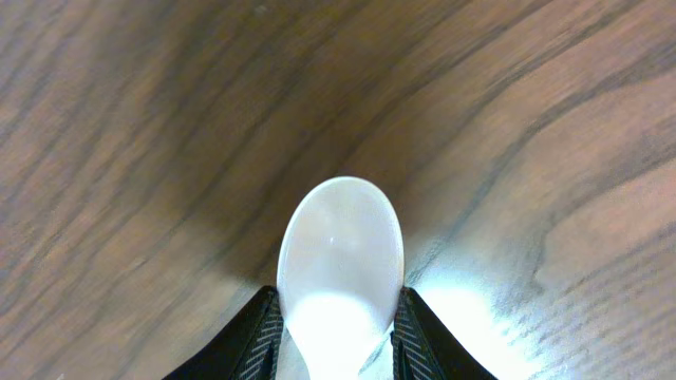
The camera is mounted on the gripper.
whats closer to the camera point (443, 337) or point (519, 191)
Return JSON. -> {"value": "point (443, 337)"}
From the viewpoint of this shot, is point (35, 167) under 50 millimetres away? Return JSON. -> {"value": false}
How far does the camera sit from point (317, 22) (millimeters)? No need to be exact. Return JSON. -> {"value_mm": 85}
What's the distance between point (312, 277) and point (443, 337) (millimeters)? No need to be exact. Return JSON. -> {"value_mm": 38}
